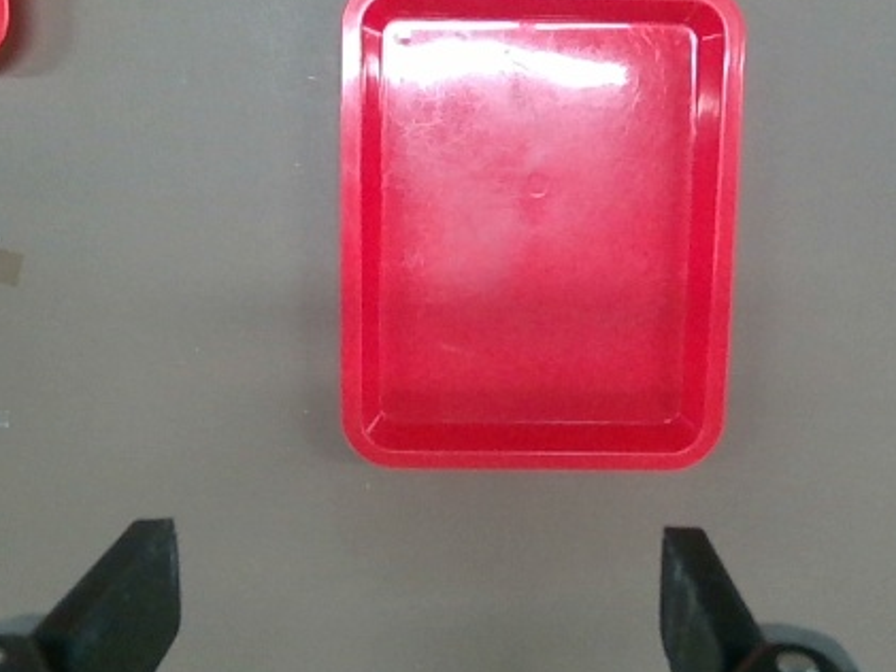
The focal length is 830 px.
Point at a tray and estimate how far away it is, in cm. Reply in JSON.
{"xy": [541, 128], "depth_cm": 57.1}
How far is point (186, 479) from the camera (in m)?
0.596
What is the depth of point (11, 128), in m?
0.563
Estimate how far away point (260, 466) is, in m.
0.596
